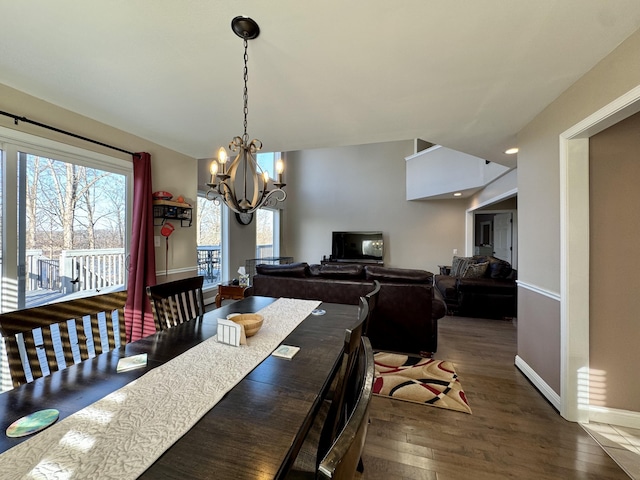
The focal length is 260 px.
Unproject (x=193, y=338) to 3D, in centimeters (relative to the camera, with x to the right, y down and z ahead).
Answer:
(-71, 55, 146)

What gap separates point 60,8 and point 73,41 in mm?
266

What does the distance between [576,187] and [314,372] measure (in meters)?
2.22

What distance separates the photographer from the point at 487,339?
3.33 metres

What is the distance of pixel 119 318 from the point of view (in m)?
1.53

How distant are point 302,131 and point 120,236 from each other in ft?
7.93

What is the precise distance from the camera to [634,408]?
183 cm

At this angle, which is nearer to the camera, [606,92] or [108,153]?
[606,92]

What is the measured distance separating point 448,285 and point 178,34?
15.3 feet

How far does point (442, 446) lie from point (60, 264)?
3507mm

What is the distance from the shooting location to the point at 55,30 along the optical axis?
1.46 metres

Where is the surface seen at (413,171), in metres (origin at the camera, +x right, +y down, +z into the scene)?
(2.27, -1.67, 6.32)

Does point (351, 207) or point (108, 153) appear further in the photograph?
point (351, 207)

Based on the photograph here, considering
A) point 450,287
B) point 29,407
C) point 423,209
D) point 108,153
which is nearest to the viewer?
point 29,407

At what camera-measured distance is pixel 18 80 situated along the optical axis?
76.1 inches

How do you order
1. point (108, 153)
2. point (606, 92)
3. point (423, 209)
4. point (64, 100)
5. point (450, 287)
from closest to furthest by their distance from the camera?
point (606, 92)
point (64, 100)
point (108, 153)
point (450, 287)
point (423, 209)

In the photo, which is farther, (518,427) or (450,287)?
(450,287)

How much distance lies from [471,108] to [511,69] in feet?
1.66

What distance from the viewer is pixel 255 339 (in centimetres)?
145

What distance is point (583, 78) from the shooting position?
1.76 metres

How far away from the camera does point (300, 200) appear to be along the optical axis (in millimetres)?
7617

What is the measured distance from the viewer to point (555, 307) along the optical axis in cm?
205

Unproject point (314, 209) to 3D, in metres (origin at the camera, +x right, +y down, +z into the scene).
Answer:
(-0.16, -0.88, 7.50)
